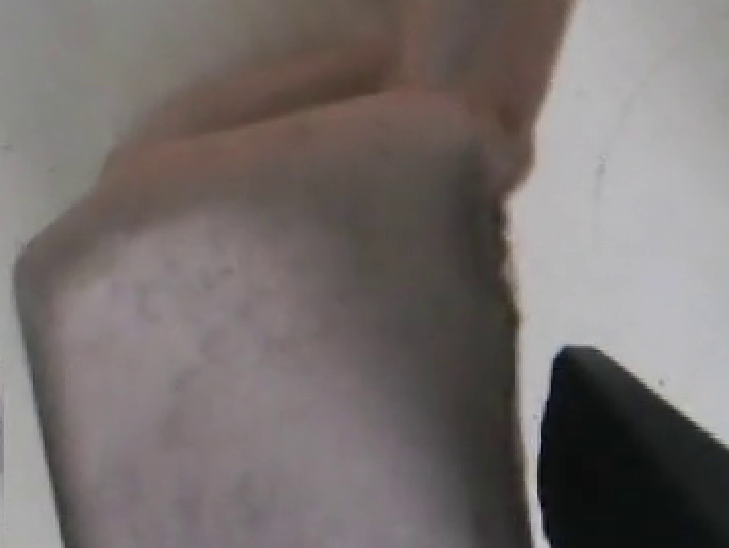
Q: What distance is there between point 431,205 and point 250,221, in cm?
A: 1.7 cm
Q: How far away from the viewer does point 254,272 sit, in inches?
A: 3.7 in
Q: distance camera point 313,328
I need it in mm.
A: 97 mm
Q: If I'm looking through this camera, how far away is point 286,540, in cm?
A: 10.4 cm
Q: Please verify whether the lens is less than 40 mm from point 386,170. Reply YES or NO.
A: NO
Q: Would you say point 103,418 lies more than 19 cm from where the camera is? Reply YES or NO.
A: NO
